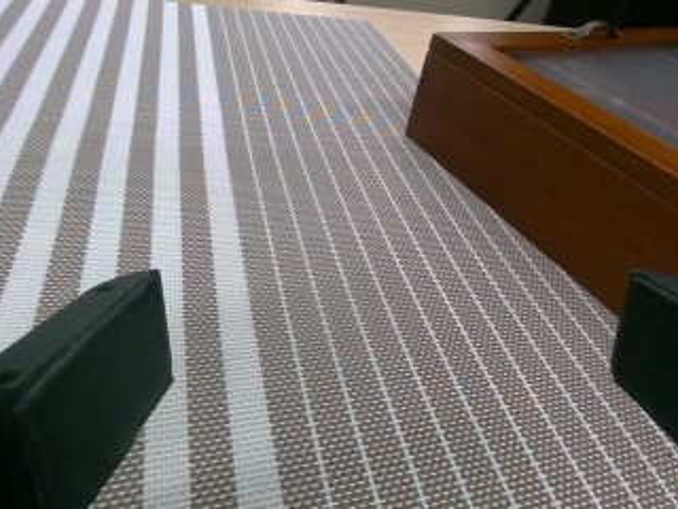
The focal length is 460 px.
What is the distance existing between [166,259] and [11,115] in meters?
0.134

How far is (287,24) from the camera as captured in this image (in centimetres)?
40.1

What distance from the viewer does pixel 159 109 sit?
10.22 inches

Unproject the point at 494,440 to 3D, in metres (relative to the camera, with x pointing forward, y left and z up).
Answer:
(0.145, -0.050, -0.059)

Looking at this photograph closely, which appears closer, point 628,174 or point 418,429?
point 418,429

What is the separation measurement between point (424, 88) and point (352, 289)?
0.468 feet

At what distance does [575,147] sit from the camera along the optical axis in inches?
7.66

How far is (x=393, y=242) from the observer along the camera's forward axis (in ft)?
0.680

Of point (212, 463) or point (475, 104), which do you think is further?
point (475, 104)

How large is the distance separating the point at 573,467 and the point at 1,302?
193 millimetres

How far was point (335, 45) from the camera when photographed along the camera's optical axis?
382 millimetres

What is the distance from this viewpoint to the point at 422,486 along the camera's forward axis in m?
0.131

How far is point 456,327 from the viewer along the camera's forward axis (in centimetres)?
17.6

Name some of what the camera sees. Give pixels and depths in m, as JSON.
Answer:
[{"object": "placemat", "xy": [263, 213], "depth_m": 0.208}, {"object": "box", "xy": [583, 181], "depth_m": 0.194}]

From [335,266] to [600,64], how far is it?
0.716 feet

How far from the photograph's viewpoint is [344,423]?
0.141 metres

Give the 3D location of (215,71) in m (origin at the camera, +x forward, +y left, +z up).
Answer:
(0.308, 0.083, 0.123)

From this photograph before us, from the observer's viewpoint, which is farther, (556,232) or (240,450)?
(556,232)
